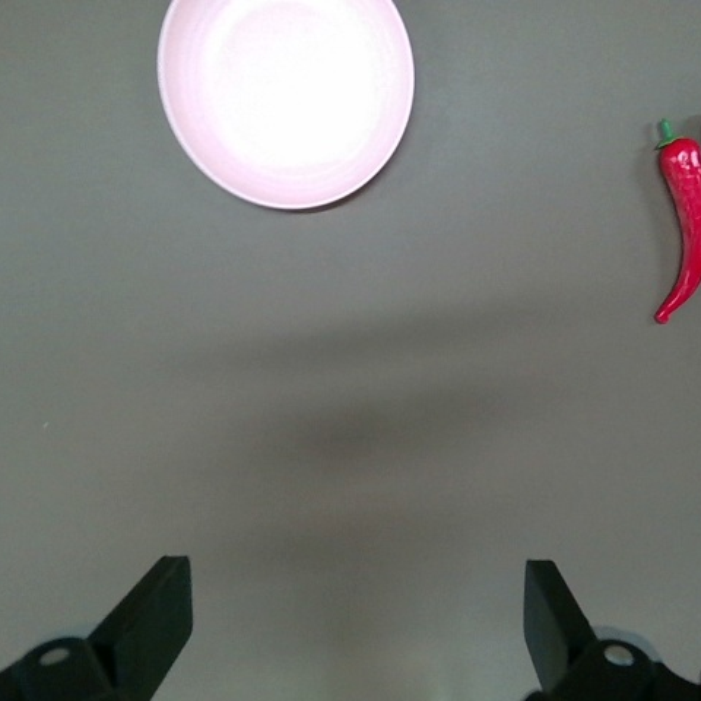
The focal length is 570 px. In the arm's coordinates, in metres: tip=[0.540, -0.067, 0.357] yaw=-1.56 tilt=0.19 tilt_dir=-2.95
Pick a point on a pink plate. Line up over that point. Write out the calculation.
Pink plate: at (289, 94)
Where the gripper would land: (370, 317)
Gap right in the picture ~ -0.061 m
Gap up in the picture ~ 0.188 m
Picture right, in the arm's axes = (cos(yaw), sin(yaw)) = (cos(-1.56), sin(-1.56)) = (0.011, -1.000)
Picture up, in the arm's axes = (-sin(yaw), cos(yaw)) = (1.000, 0.011)
Move = gap right * picture right + gap up * picture up = -0.061 * (0.011, -1.000) + 0.188 * (1.000, 0.011) = (0.187, 0.063) m
New position = tip + move = (0.540, -0.067) + (0.187, 0.063) = (0.727, -0.004) m
Length of the move = sqrt(0.187**2 + 0.063**2) = 0.197 m
Lined up before moving (within 0.02 m)? 0.197 >= 0.02, so no
